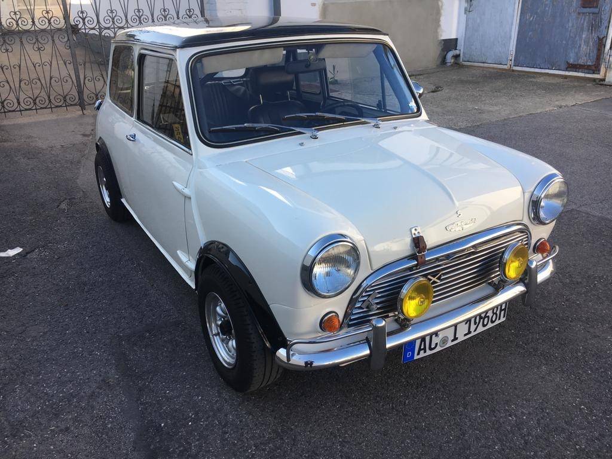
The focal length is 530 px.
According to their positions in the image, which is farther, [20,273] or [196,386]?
[20,273]

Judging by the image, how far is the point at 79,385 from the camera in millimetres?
2877

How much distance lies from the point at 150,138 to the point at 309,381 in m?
1.89

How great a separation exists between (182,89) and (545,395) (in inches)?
100

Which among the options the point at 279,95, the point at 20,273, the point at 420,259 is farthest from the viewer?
the point at 20,273

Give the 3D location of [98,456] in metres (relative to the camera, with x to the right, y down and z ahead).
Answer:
(-0.95, 1.04, 2.42)

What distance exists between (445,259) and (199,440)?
1430 mm

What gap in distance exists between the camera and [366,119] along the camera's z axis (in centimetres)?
335

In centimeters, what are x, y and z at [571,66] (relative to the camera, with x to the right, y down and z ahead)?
(522, -320, 1039)

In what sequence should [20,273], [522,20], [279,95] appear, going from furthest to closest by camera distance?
[522,20]
[20,273]
[279,95]

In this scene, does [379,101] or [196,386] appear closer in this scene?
[196,386]

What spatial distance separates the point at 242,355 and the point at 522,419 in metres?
1.38

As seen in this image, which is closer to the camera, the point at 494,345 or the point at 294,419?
the point at 294,419

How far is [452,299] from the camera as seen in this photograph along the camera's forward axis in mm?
2570

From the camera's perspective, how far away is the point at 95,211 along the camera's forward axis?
17.2ft

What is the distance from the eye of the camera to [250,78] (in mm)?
3158

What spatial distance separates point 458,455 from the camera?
2.37 meters

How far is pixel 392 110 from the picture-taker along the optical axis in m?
3.53

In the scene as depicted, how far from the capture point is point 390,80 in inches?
141

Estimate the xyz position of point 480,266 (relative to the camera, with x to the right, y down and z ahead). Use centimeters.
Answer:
(86, 18, 259)

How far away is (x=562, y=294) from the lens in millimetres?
3543

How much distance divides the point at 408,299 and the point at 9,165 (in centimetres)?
612

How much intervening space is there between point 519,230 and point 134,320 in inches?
94.9
